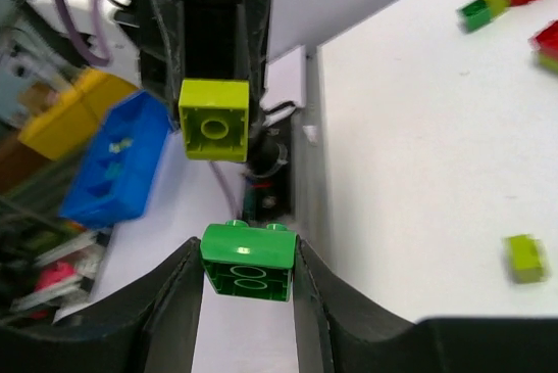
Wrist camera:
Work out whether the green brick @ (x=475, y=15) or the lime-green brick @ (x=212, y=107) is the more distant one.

The green brick.

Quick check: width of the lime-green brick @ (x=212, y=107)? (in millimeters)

32 millimeters.

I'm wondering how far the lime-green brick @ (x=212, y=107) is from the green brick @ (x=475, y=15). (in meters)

0.507 meters.

